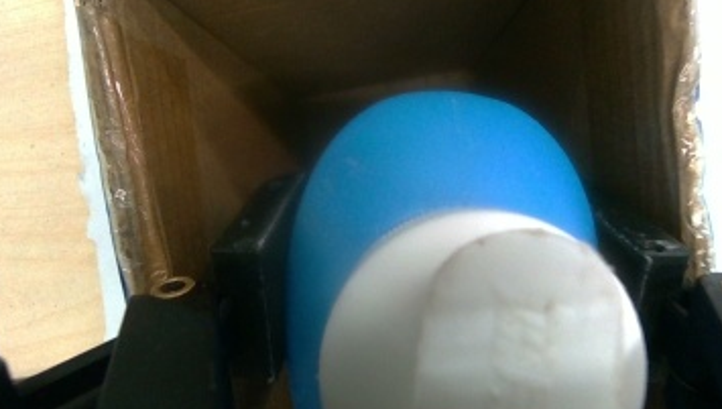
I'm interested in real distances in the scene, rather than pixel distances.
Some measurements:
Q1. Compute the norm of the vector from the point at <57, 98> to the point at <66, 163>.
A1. Measured point to point, the point at <57, 98> and the point at <66, 163> are 1.5 in apart.

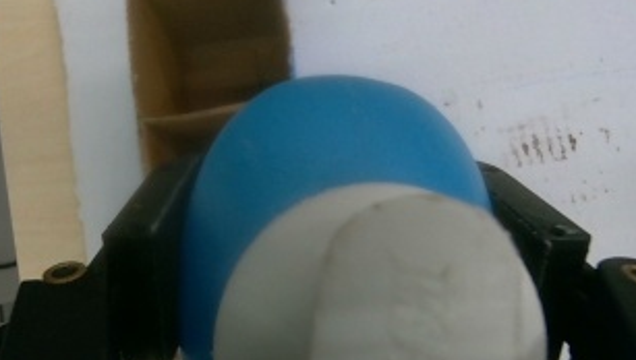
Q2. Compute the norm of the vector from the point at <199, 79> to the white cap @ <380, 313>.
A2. Measured point to point, the point at <199, 79> and the white cap @ <380, 313> are 16.2 in apart.

